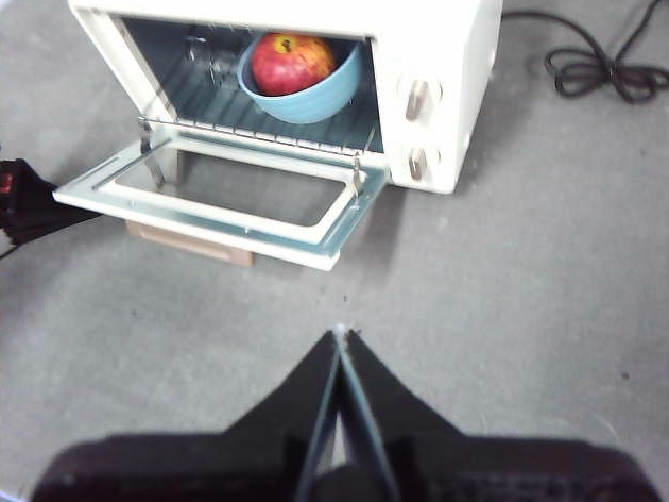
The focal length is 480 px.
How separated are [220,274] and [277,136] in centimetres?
15.8

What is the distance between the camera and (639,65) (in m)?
0.56

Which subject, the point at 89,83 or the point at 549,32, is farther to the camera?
the point at 89,83

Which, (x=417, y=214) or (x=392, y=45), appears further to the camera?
(x=417, y=214)

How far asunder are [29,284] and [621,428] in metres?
0.60

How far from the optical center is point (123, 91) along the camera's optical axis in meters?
0.69

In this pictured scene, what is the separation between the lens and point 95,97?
69.1cm

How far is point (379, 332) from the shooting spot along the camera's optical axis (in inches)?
17.64

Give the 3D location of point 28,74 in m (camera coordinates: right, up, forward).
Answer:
(-0.470, 0.270, 0.743)

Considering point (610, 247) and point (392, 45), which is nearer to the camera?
point (392, 45)

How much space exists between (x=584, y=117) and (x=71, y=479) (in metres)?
0.60

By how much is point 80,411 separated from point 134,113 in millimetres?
397

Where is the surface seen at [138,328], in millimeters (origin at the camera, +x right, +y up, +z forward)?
(-198, -78, 490)

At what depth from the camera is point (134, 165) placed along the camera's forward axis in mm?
531

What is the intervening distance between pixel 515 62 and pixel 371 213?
0.28 meters

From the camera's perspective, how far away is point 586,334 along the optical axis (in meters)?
0.42

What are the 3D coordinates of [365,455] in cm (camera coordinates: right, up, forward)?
(0.6, -3.7, 8.8)

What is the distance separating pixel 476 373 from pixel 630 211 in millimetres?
229

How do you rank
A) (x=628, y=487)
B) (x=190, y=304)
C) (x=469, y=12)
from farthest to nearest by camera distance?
(x=190, y=304), (x=469, y=12), (x=628, y=487)

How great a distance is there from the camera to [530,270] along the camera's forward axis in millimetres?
454

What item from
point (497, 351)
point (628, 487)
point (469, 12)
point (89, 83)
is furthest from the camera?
point (89, 83)

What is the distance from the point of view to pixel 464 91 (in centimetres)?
38.1

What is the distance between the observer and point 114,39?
18.39 inches
